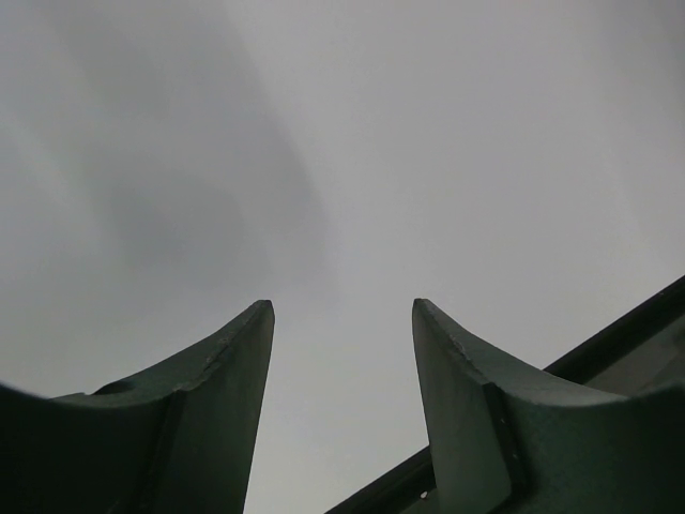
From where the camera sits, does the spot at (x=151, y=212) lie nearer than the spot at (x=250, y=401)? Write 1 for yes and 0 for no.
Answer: 0
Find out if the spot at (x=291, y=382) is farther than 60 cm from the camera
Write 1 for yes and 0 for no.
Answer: 0
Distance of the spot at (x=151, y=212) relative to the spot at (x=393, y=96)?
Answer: 14.7 cm
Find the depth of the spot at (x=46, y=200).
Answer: 20.2 cm
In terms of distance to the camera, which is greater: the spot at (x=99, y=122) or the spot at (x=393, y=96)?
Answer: the spot at (x=393, y=96)
